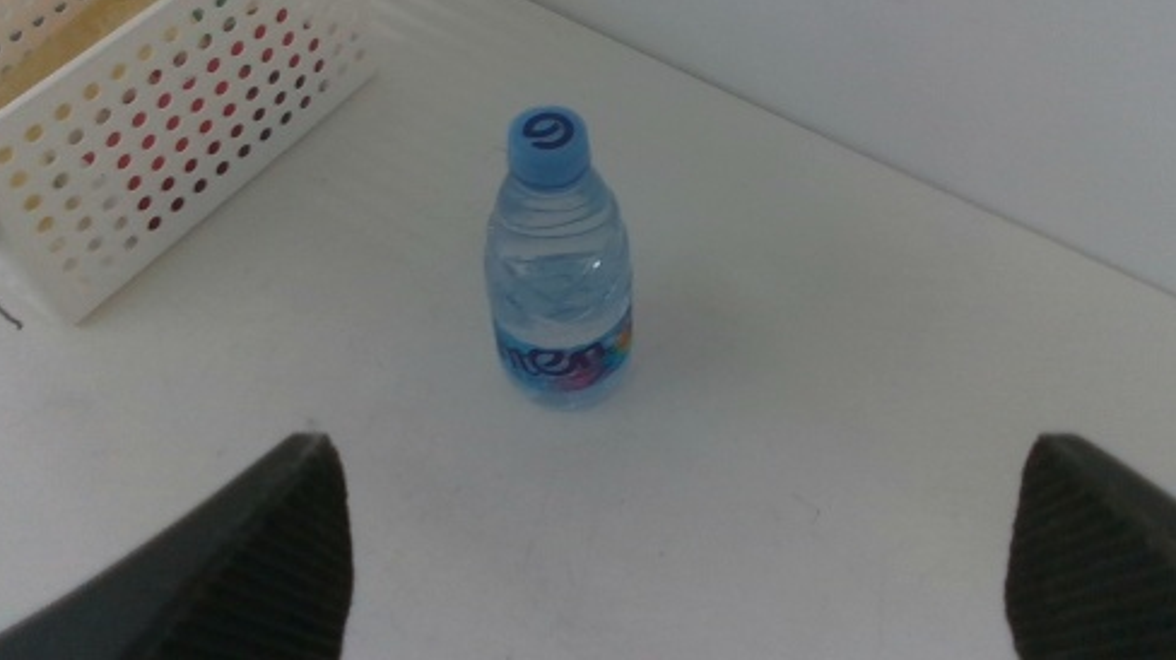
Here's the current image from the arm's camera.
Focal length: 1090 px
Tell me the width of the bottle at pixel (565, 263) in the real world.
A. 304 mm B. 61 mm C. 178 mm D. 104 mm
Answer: B. 61 mm
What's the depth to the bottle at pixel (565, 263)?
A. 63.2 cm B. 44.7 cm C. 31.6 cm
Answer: B. 44.7 cm
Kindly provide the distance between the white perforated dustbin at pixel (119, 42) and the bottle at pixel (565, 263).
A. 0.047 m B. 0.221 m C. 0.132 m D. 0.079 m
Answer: B. 0.221 m
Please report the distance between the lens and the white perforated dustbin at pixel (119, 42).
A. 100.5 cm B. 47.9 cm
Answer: B. 47.9 cm
